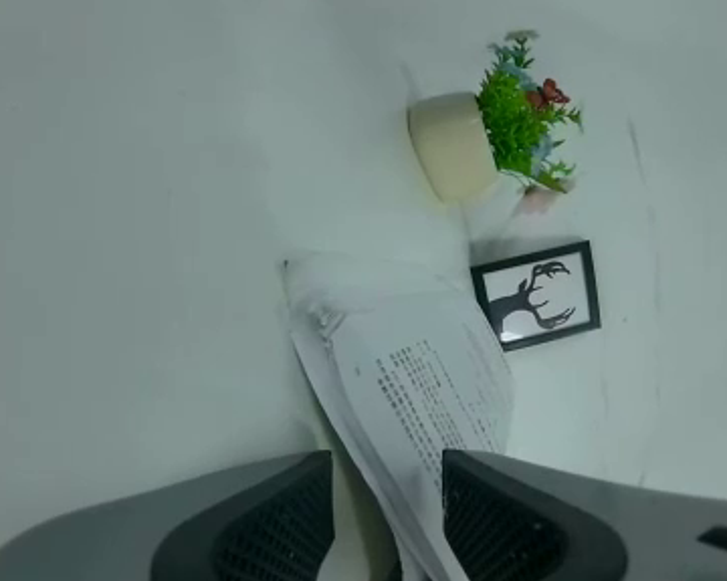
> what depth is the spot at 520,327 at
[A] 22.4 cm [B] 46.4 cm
B
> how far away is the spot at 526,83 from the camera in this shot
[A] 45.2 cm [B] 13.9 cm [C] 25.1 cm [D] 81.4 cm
C
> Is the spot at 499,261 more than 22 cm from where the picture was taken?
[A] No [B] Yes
B
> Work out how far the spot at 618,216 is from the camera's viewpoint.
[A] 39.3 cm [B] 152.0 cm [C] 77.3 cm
A
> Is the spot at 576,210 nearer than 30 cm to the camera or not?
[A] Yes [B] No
B
